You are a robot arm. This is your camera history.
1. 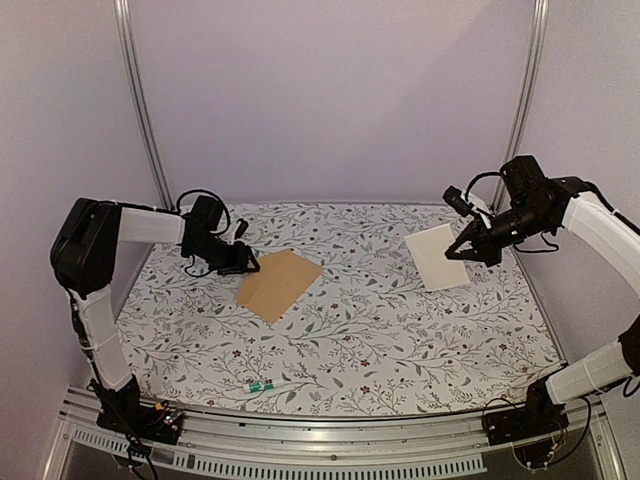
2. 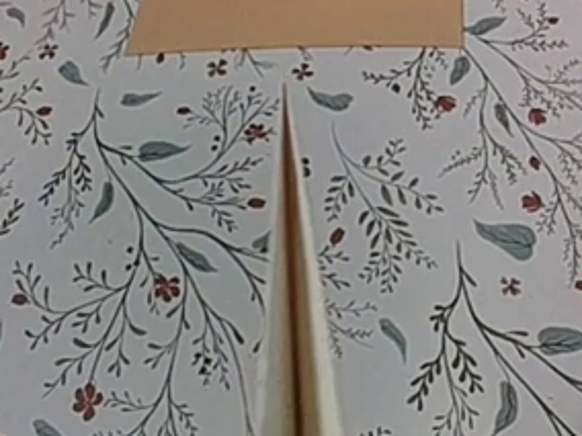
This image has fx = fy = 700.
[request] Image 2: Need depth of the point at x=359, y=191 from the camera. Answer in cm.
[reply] 37.5 centimeters.
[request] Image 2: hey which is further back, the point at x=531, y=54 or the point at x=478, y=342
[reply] The point at x=531, y=54.
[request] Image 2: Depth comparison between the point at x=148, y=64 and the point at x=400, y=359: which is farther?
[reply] The point at x=148, y=64.
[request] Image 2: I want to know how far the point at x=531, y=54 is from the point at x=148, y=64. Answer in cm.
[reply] 24.1 centimeters.
